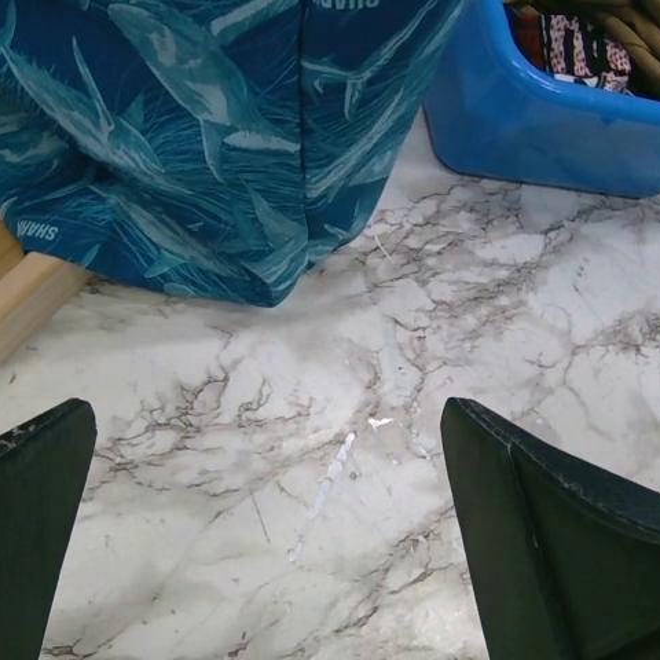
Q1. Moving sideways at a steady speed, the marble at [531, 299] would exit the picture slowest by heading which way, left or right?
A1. left

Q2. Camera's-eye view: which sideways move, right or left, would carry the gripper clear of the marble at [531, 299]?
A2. left

